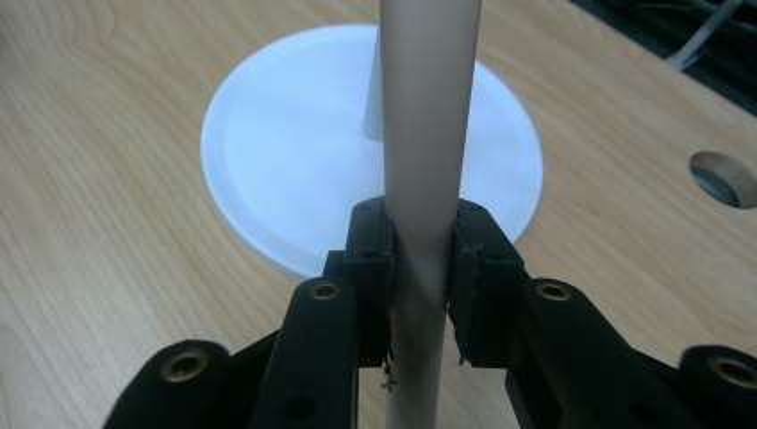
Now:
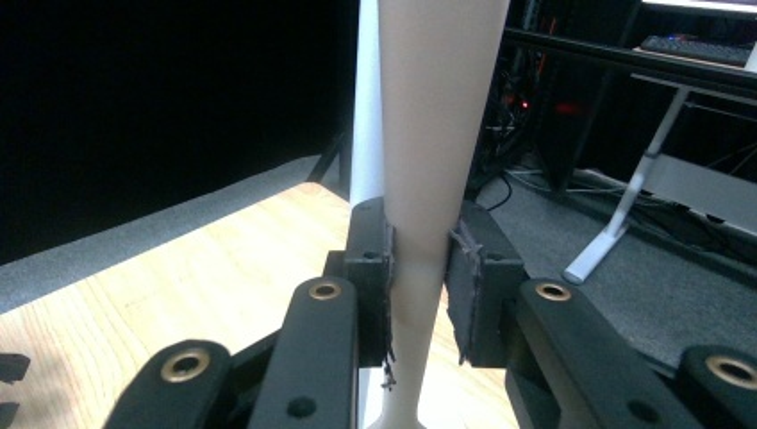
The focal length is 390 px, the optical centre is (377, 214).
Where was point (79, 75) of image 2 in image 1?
out of view
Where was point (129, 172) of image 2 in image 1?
out of view
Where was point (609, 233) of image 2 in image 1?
[678, 59]
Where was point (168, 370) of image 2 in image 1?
on the gripper
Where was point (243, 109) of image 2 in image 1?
out of view
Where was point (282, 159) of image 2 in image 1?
out of view
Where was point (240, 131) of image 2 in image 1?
out of view
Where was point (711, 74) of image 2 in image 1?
out of view
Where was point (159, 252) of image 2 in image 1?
out of view
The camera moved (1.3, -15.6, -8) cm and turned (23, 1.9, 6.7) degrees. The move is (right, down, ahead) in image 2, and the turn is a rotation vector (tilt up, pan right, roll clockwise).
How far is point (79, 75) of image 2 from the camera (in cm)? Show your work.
Same point in image 1: out of view, so can't triangulate
Depth ≈ 103.4 cm
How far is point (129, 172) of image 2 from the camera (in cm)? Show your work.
Same point in image 1: out of view, so can't triangulate
Depth ≈ 121.9 cm
